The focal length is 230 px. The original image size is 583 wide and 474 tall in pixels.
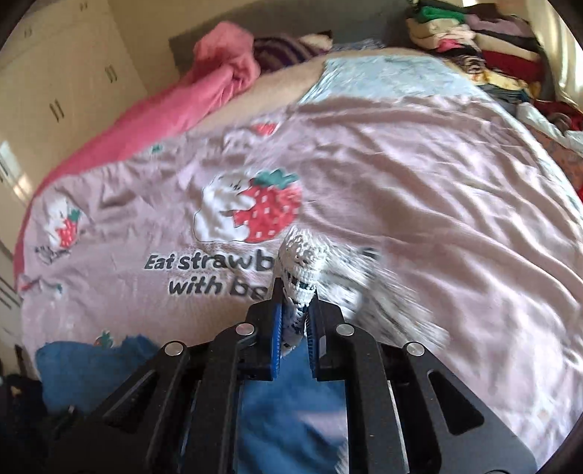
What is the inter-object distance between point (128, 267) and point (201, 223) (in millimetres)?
135

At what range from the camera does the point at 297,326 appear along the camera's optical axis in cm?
10.5

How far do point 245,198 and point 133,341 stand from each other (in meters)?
0.214

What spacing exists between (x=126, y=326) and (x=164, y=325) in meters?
0.071

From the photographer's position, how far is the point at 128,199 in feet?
1.238

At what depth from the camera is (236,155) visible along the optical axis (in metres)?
0.349

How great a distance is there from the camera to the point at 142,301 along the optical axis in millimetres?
222

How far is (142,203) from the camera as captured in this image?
34.5cm

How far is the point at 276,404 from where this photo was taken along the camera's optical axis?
12.4 cm

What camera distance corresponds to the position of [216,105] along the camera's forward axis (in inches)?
28.03

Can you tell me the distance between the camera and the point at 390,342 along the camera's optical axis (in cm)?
14.3

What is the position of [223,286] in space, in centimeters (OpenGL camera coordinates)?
(-6.4, -4.7, -20.8)

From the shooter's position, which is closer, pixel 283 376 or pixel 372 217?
pixel 283 376

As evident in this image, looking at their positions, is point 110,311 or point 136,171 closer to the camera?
point 110,311

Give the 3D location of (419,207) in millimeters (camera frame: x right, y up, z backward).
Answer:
(123, 28, -194)

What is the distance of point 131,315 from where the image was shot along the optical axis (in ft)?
0.701

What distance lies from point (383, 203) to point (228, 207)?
18.1 cm

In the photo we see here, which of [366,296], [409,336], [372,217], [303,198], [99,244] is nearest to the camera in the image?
[409,336]

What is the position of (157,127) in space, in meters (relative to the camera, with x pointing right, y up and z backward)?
(-0.423, 0.341, -0.573)

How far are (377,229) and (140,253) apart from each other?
0.306 metres

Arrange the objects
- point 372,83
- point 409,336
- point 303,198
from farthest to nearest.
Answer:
point 372,83
point 303,198
point 409,336

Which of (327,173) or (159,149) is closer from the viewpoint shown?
(327,173)

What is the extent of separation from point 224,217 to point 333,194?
5.16 inches
